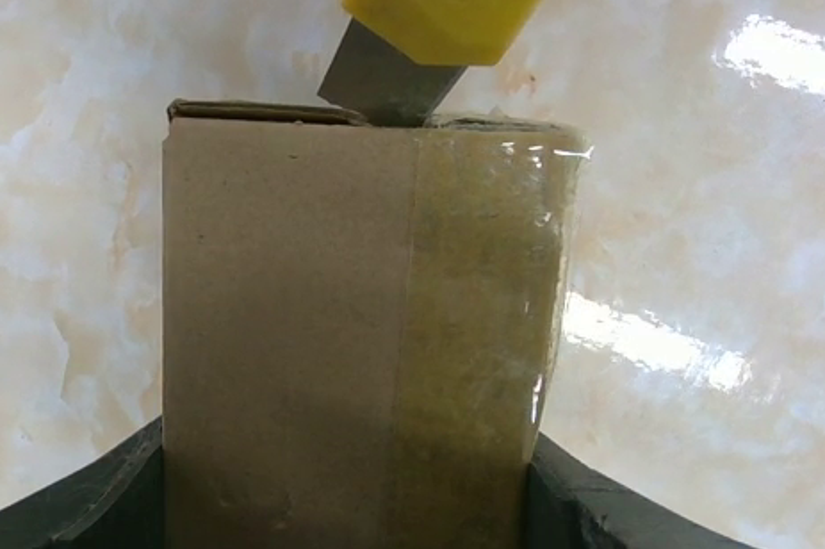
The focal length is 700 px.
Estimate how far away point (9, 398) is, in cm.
22.8
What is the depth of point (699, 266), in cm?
19.8
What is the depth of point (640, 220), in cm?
19.7
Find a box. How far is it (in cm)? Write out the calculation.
Pixel: (362, 291)
Opposite edges: (164, 422), (532, 446)
Span in the image = √((532 − 164)² + (446 − 422)²) = 369 px
True span ≈ 5.9 cm
Depth = focal length × true span / span in the image = 700 × 5.9 / 369 = 11.2 cm
